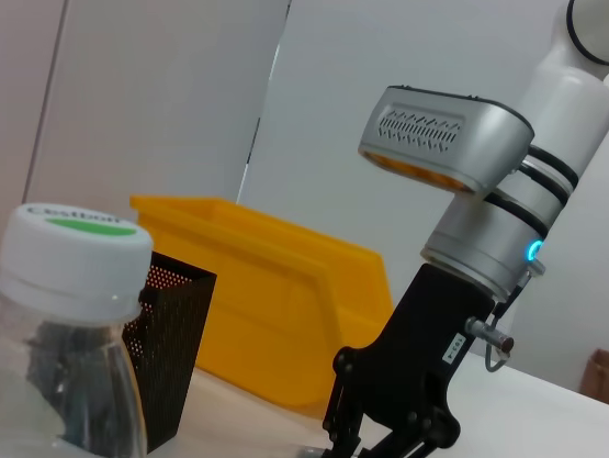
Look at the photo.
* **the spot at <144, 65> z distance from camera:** 26.5 in
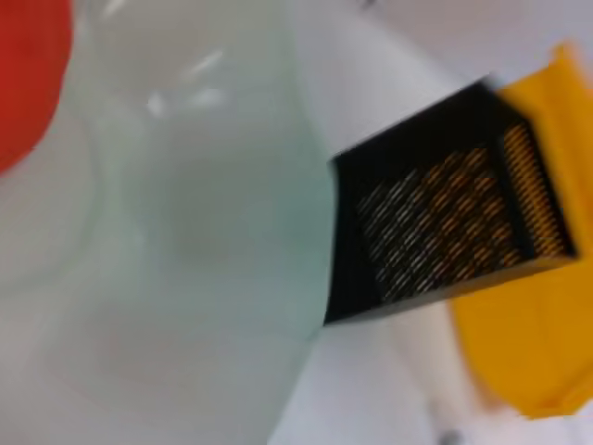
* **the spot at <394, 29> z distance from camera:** 18.2 in
